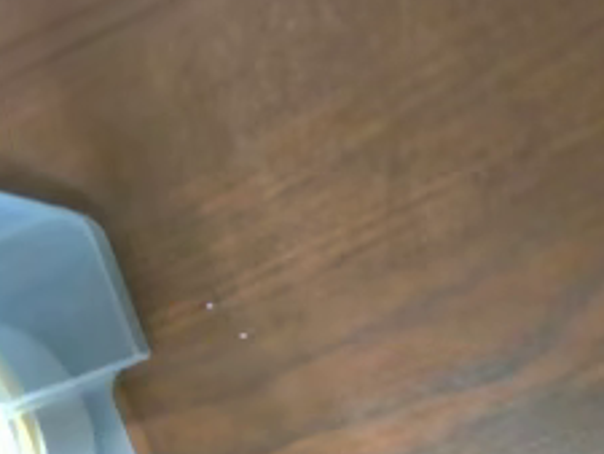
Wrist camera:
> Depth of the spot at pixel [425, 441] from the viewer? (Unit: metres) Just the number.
0.318
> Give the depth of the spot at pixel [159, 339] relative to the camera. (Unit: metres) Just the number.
0.360
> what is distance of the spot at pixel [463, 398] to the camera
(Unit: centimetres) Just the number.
31.3
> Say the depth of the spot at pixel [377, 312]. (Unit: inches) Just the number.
12.9
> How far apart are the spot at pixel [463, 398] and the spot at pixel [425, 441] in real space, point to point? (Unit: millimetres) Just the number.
22
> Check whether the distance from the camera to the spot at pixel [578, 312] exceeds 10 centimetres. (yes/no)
Yes.
